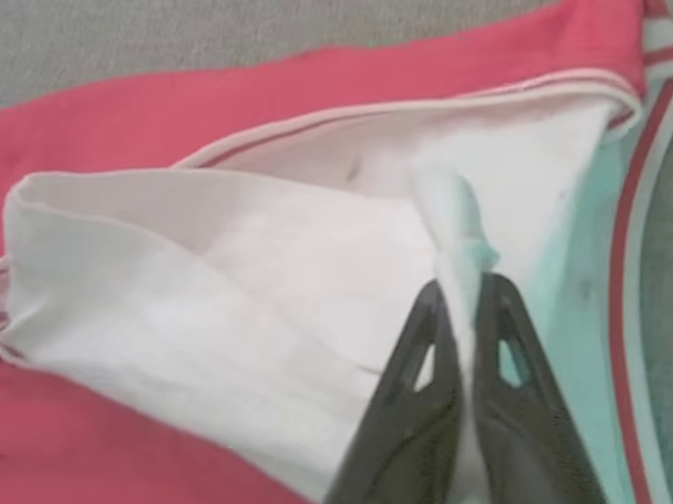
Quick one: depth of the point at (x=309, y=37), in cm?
~23.4cm

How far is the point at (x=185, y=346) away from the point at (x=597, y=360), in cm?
~8.9cm

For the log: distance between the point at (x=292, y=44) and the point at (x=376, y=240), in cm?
~11.0cm

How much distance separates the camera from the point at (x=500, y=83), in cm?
~16.9cm

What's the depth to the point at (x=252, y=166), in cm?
~18.1cm

